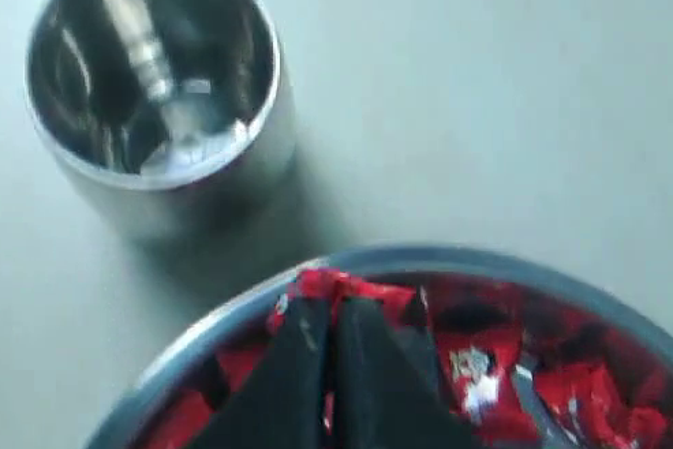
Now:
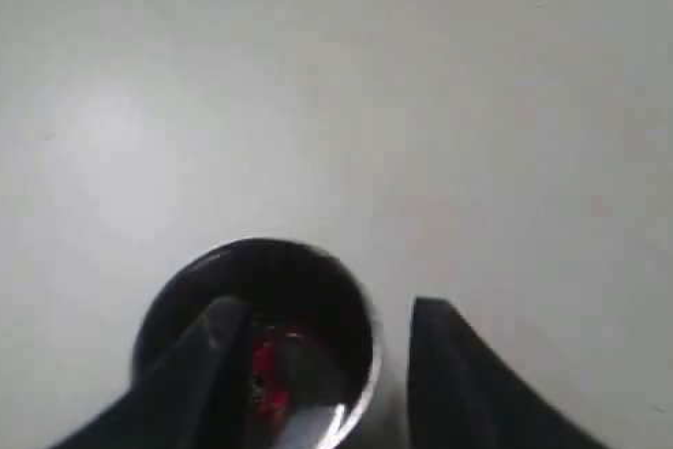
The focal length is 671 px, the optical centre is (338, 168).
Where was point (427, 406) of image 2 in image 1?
on the gripper
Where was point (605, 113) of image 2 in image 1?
out of view
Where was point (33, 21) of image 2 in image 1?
out of view
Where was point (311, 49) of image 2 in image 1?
out of view
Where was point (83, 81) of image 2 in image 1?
out of view
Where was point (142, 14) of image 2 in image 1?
out of view
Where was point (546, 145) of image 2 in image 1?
out of view
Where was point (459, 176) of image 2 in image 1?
out of view
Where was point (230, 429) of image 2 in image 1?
on the gripper
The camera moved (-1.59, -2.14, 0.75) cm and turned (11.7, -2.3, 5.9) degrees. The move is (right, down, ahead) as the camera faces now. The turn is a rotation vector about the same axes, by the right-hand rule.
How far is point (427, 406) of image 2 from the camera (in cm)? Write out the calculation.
In image 1: it moves with the camera, so can't triangulate
Estimated depth ~ 10.3 cm
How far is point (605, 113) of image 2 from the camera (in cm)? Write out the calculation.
In image 1: out of view, so can't triangulate
Estimated depth ~ 30.6 cm
